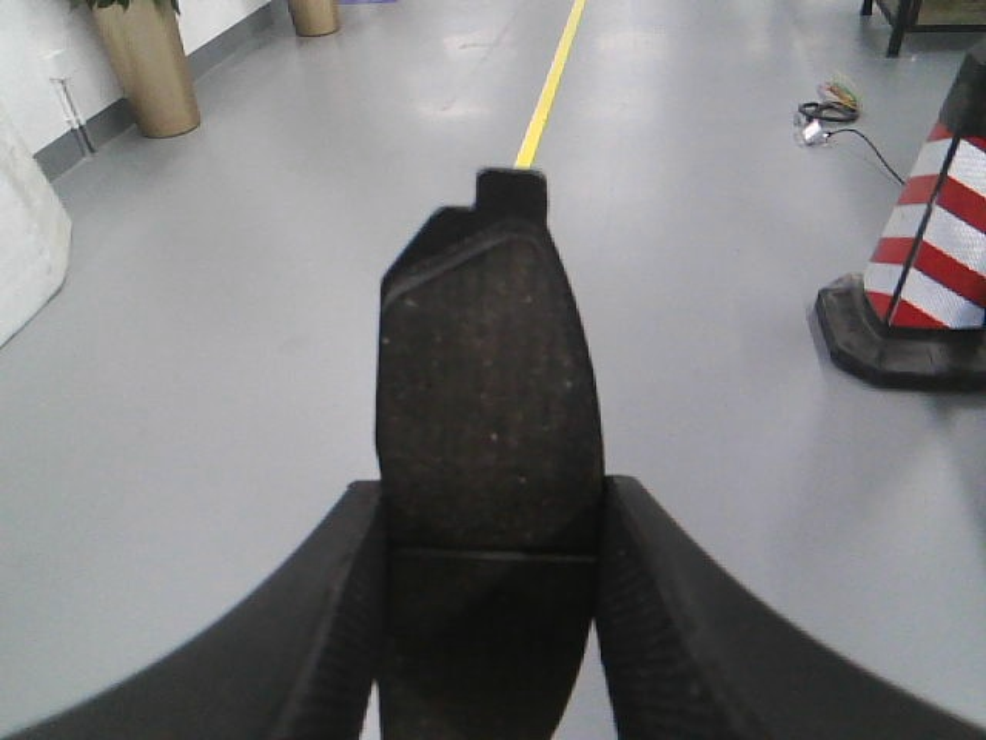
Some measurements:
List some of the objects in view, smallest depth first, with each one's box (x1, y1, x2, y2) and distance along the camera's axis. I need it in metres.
1. red white striped barrier: [817, 40, 986, 390]; 1.603 m
2. brown plant pot: [94, 0, 200, 137]; 2.860 m

